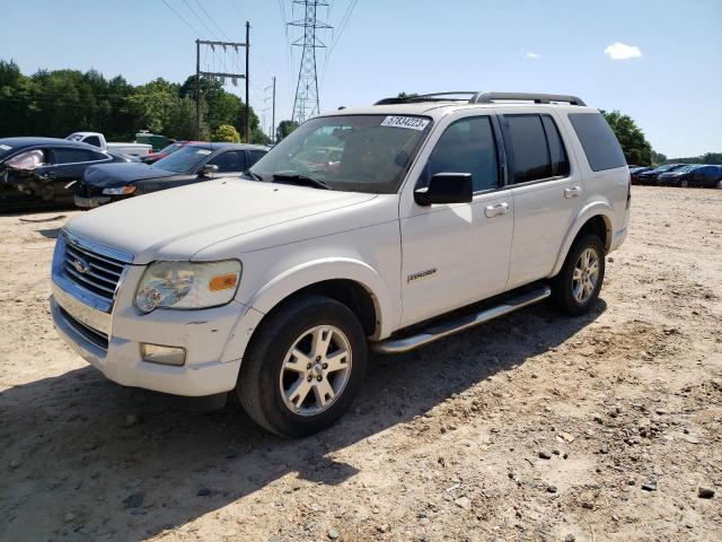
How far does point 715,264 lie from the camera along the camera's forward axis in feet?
26.6

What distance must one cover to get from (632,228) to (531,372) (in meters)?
8.60

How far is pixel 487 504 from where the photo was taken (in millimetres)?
2887

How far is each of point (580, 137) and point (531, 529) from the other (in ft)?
12.6

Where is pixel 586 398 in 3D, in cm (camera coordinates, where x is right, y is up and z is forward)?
(158, -89, 408)

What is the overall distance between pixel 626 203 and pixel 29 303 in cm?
611

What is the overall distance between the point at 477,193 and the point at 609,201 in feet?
6.90

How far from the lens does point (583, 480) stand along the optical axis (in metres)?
3.09

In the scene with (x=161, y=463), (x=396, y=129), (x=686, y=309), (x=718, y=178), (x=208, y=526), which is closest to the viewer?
(x=208, y=526)

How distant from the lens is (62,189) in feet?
38.1

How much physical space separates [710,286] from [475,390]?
4.34m

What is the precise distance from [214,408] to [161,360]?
381mm

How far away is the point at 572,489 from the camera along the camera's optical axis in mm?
3012

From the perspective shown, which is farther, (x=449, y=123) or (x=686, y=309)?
(x=686, y=309)

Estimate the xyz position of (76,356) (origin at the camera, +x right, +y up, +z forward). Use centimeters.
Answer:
(-225, -67, 458)

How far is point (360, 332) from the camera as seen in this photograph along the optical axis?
3541 millimetres

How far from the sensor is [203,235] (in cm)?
303

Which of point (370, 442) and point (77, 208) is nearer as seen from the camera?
point (370, 442)

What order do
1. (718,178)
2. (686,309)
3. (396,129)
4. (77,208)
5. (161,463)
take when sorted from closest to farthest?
(161,463) < (396,129) < (686,309) < (77,208) < (718,178)

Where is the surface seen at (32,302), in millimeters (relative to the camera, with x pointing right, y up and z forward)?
(-3296, -311, 5805)

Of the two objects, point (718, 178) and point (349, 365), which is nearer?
point (349, 365)

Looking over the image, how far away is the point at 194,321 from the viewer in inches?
112

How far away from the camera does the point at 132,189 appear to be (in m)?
9.31
